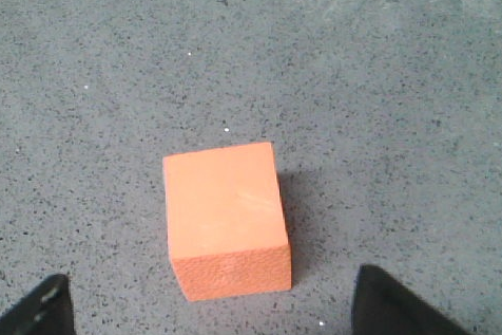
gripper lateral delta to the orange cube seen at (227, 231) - 0.5 cm right
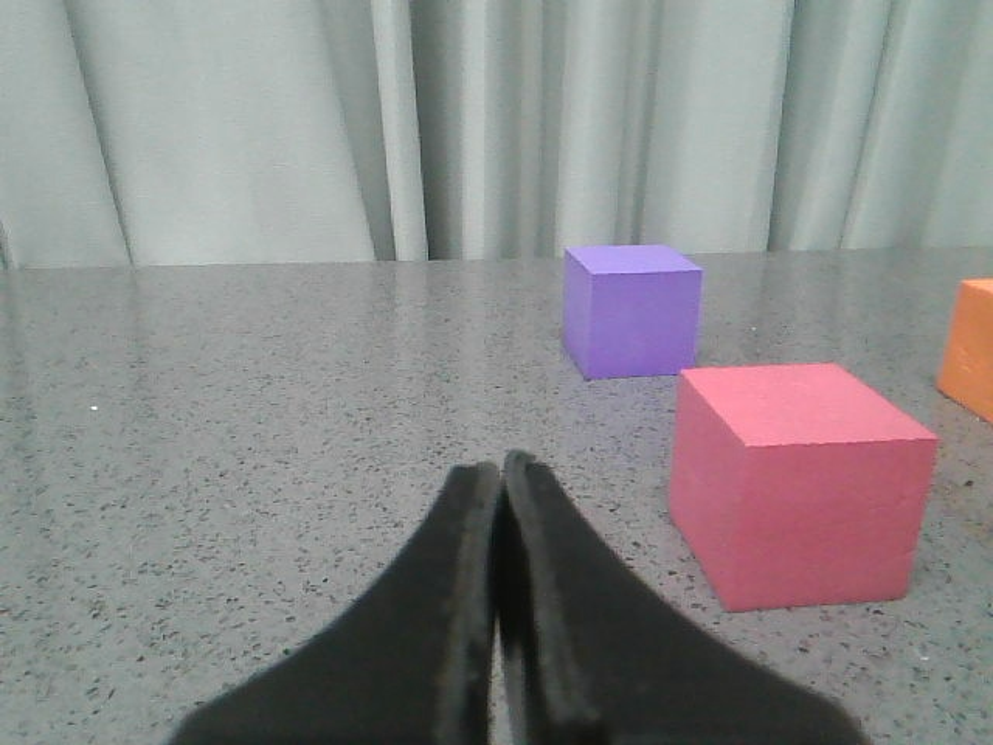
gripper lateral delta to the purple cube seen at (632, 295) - 7.6 cm right
